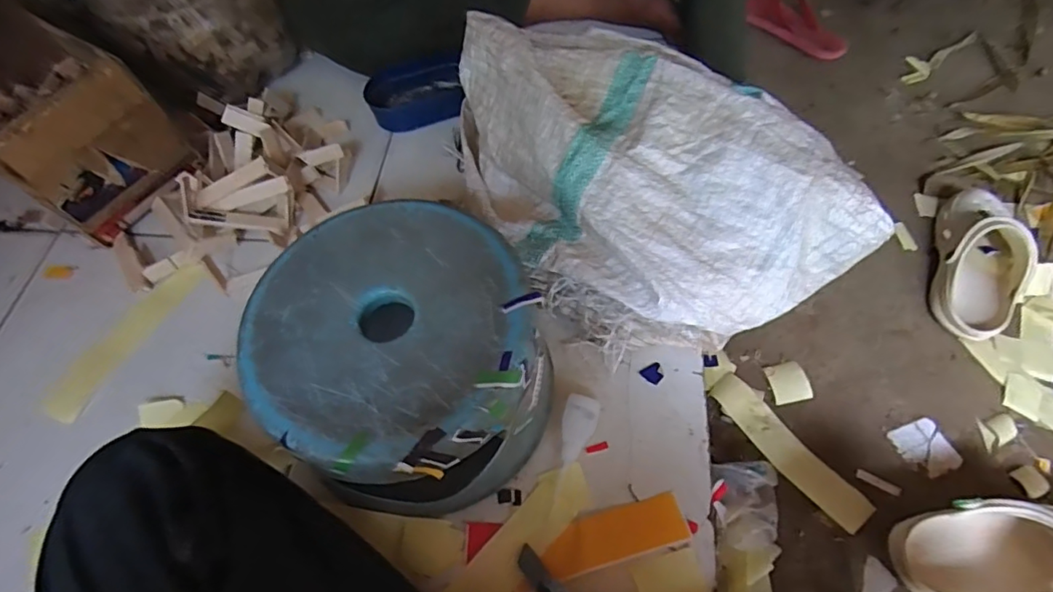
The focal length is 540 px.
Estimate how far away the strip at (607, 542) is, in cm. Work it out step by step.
Edge pixels: (541, 559), (681, 513)
Real span ~ 12.9 cm
Apparent span = sqrt((681 - 541)**2 + (559 - 513)**2) = 147 px
Distance = focal length * real span / apparent span = 540 * 12.9 / 147 = 47.4 cm
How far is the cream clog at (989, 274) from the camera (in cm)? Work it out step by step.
Edge pixels: (981, 189), (981, 341)
Real span ~ 19.8 cm
Apparent span = 341 - 189 = 152 px
Distance = focal length * real span / apparent span = 540 * 19.8 / 152 = 70.3 cm
